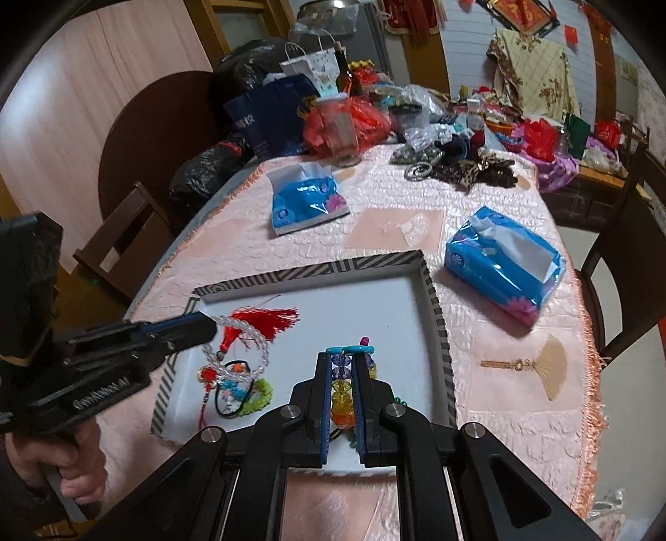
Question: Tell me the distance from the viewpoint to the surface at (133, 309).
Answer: 0.444 meters

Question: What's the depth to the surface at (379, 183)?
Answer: 0.464 meters

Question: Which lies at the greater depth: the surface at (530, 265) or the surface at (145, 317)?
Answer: the surface at (145, 317)

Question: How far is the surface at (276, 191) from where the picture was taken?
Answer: 0.416 meters

